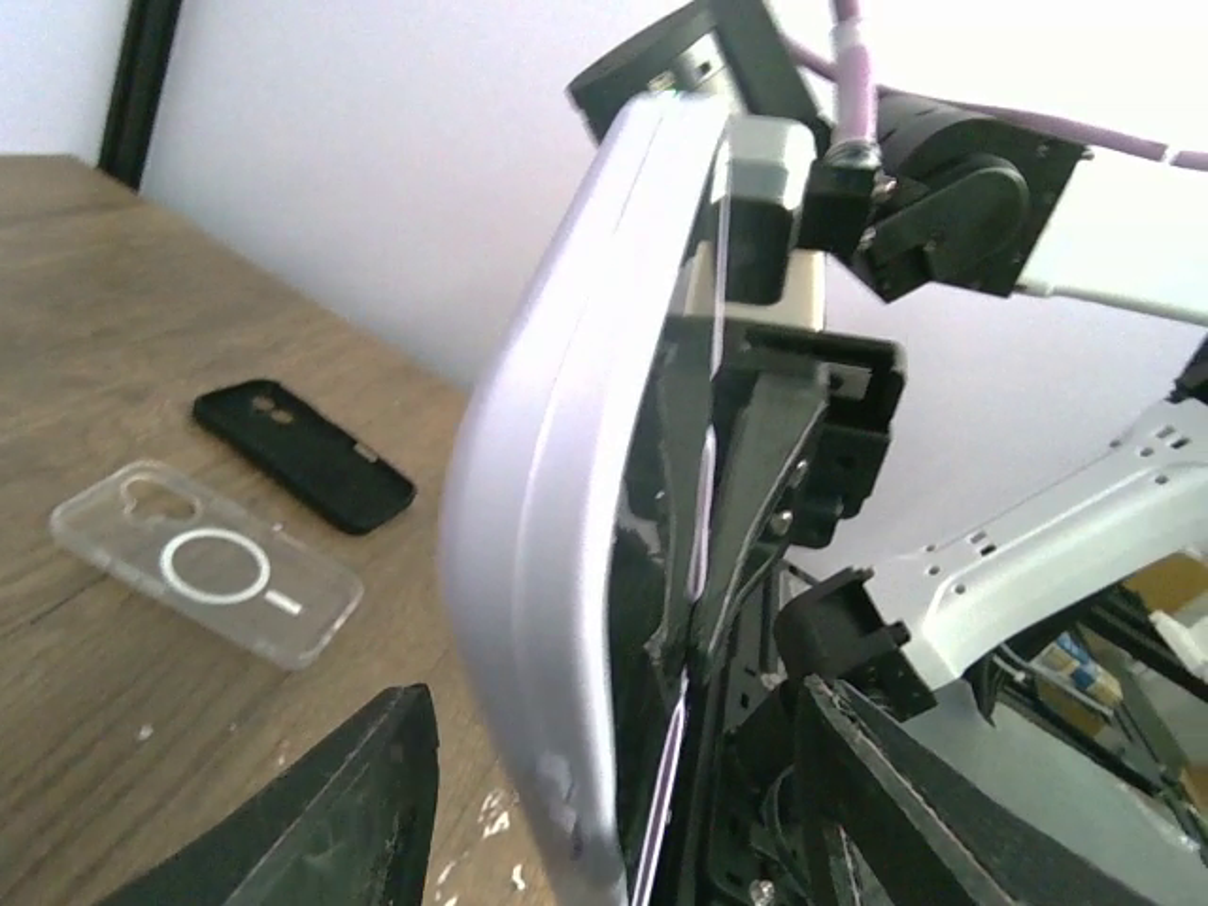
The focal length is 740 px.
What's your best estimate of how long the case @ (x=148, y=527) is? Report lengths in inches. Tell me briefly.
About 6.0 inches, I think.
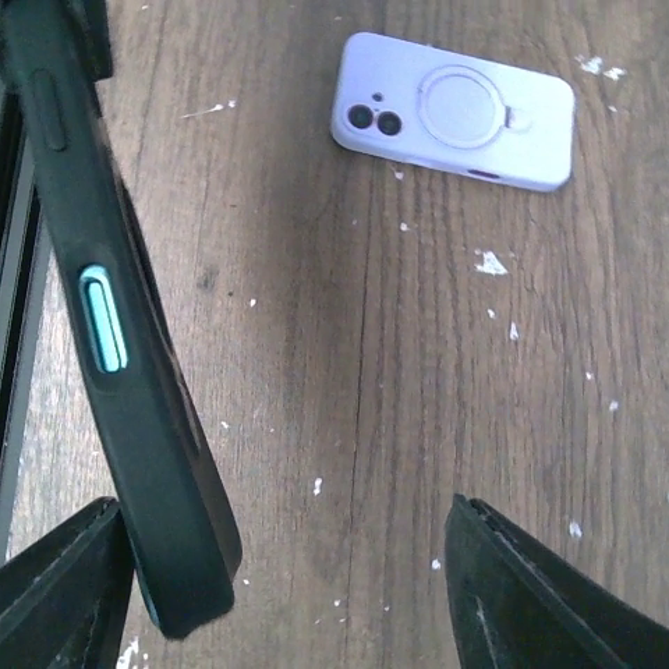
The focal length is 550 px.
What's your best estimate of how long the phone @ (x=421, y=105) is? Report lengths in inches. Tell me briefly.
About 5.9 inches, I think.
